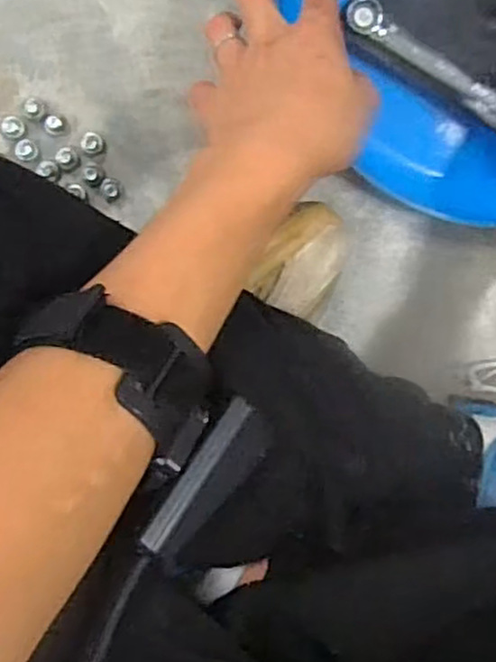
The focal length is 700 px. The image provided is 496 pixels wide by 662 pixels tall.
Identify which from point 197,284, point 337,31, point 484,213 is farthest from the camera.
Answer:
point 484,213

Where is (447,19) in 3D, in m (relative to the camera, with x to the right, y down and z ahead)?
(0.116, -0.182, 0.411)

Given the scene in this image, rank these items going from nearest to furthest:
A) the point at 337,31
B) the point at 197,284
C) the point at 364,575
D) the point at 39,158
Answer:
the point at 197,284 < the point at 337,31 < the point at 364,575 < the point at 39,158

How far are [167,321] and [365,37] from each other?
10.08 inches

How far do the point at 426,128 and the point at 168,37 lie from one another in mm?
170

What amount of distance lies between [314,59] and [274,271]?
0.362 feet

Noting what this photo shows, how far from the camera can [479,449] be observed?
16.46 inches

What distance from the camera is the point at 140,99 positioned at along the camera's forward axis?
0.427 m

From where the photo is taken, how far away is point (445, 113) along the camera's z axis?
0.440 m

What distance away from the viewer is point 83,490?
8.60 inches

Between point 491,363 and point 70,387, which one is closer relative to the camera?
point 70,387

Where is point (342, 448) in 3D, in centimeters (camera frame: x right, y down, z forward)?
(4.9, 6.1, 38.2)

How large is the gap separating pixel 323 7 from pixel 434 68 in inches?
3.86

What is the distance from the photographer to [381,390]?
404mm

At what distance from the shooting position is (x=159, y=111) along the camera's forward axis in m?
0.431

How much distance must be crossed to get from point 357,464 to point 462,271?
0.169m

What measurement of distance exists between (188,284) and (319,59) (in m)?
0.134

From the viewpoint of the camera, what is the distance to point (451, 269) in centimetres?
47.8

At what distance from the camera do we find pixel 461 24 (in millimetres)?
412

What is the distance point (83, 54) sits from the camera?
16.42 inches

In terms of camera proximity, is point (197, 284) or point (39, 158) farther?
point (39, 158)

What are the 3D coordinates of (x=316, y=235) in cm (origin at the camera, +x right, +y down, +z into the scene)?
(3.5, -5.0, 37.2)

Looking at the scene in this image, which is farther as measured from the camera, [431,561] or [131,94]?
[131,94]
